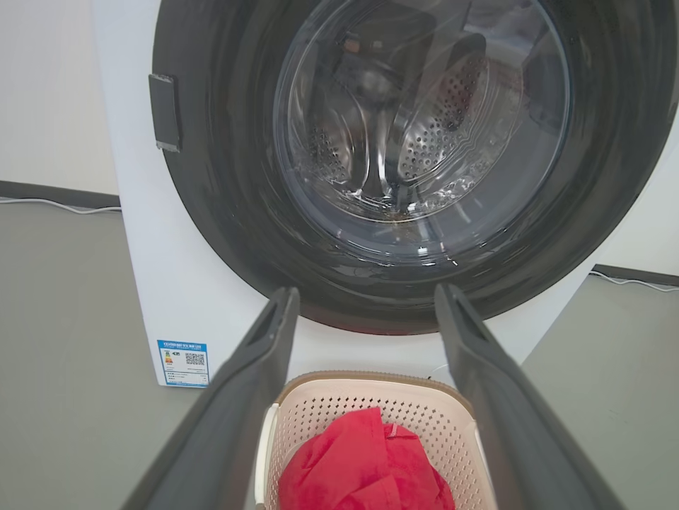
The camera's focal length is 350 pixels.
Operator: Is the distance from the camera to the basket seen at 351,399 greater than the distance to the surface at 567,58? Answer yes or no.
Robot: Yes
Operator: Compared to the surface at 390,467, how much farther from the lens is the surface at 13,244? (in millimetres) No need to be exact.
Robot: 357 millimeters
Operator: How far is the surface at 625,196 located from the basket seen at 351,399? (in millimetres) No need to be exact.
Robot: 447 millimeters
